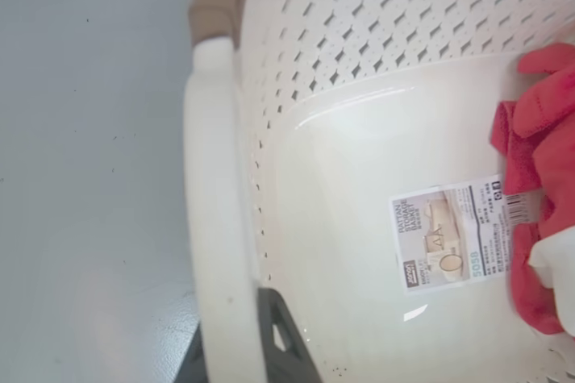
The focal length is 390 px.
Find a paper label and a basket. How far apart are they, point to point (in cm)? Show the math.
Paper label: pixel (453, 219), depth ≈ 21.9 cm
Basket: pixel (342, 109), depth ≈ 20.8 cm
Gap in the image plane ≈ 8.8 cm
Depth gap = 21.9 - 20.8 = 1.1 cm
Straight-line distance = √(gap in the image plane² + depth gap²) = √(8.8² + 1.1²) = 8.9 cm
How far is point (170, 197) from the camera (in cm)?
20.8
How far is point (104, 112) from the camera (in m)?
0.20
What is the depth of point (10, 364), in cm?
20.4
